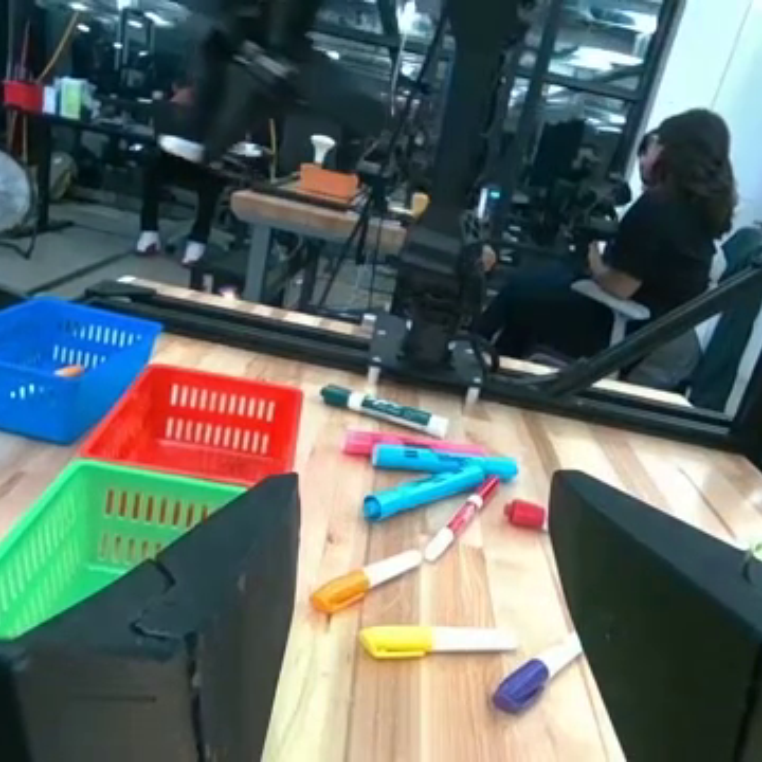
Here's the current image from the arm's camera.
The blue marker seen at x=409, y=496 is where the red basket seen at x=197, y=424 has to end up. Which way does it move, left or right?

right

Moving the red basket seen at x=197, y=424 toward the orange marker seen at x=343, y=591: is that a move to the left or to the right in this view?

right

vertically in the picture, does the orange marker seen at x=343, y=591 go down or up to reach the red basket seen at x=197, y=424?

up

